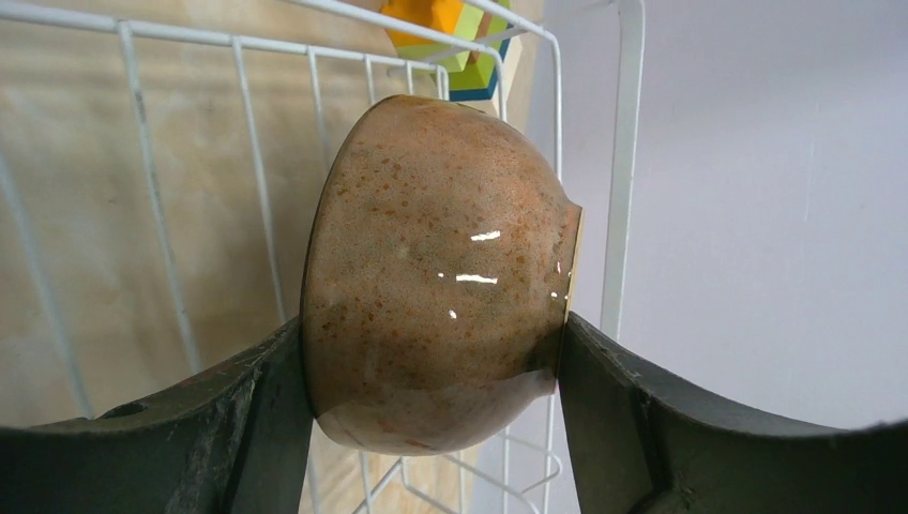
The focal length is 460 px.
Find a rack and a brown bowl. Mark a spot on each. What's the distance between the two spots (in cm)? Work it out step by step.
Rack: pixel (131, 29), depth: about 11.7 cm
Brown bowl: pixel (439, 259), depth: about 11.3 cm
Offset in the image plane: about 9.9 cm
Depth offset = 11.7 - 11.3 = 0.4 cm
Total distance = sqrt(offset in the image plane^2 + depth offset^2) = sqrt(9.9^2 + 0.4^2) = 9.9 cm
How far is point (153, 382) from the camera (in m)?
0.14
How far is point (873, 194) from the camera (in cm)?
35.2
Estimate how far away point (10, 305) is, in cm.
10.8
